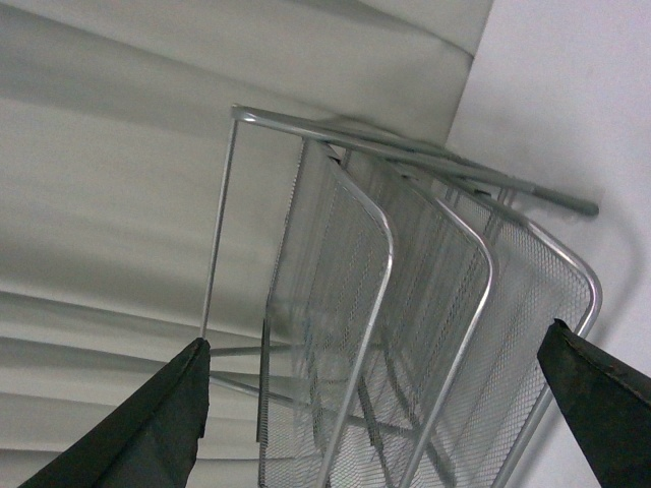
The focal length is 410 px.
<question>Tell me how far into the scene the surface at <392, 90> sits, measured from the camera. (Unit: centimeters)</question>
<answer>Along the camera's viewing axis, the surface at <392, 90> is 48.6 centimeters out.</answer>
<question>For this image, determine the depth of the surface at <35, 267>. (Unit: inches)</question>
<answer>In this image, the depth of the surface at <35, 267> is roughly 19.5 inches.</answer>
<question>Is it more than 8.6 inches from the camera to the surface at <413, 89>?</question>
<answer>Yes</answer>
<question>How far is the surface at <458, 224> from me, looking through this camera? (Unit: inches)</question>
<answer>The surface at <458, 224> is at a depth of 8.8 inches.</answer>
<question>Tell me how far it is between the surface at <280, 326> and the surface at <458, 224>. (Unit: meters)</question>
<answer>In the real scene, the surface at <280, 326> and the surface at <458, 224> are separated by 0.368 meters, point to point.</answer>
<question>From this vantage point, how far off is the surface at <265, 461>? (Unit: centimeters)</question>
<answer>Measured from the camera, the surface at <265, 461> is 34.7 centimeters away.</answer>
